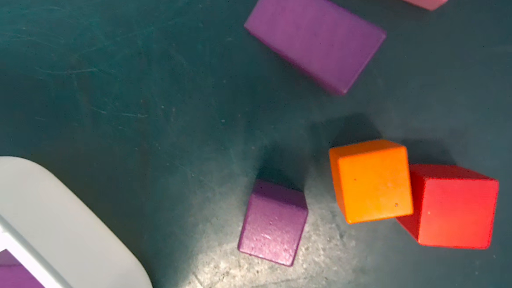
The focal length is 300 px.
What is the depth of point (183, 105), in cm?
16.8
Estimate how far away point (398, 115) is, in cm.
15.4
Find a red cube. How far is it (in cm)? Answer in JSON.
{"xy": [454, 195], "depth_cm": 12.8}
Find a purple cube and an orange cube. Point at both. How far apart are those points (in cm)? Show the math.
Purple cube: pixel (310, 30), depth ≈ 13.7 cm
Orange cube: pixel (369, 166), depth ≈ 13.2 cm
Offset in the image plane ≈ 6.4 cm
Depth offset = 13.7 - 13.2 = 0.5 cm
Distance = sqrt(offset in the image plane^2 + depth offset^2) = sqrt(6.4^2 + 0.5^2) = 6.4 cm
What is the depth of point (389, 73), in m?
0.151
